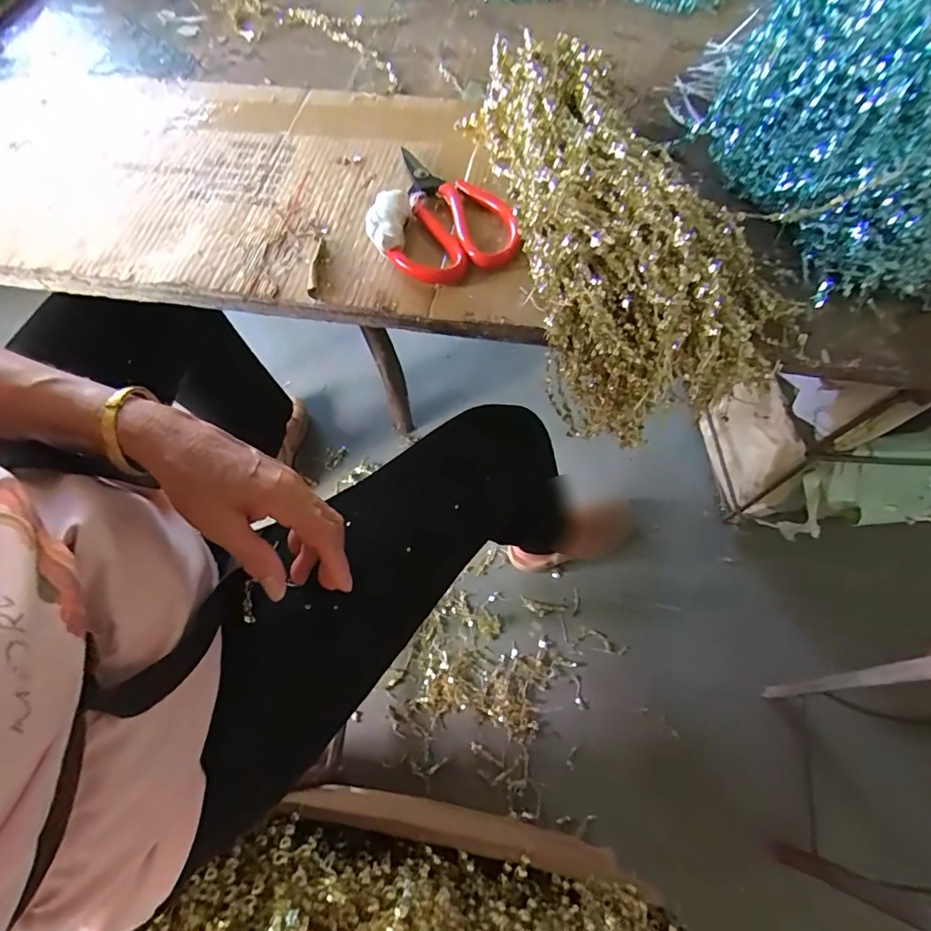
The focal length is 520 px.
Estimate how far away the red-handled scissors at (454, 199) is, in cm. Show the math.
Edges: (378, 194), (511, 261)
True span across the line of sight: about 12.6 cm
Span in the image = sqrt((511 - 378)^2 + (261 - 194)^2) = 149 px
Distance = focal length * true span / span in the image = 520 * 12.6 / 149 = 44.0 cm
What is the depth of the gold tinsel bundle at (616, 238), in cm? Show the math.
Edges: (500, 36), (699, 416)
True span across the line of sight: about 34.8 cm
Span in the image = sqrt((699 - 500)^2 + (416 - 36)^2) = 429 px
Distance = focal length * true span / span in the image = 520 * 34.8 / 429 = 42.2 cm
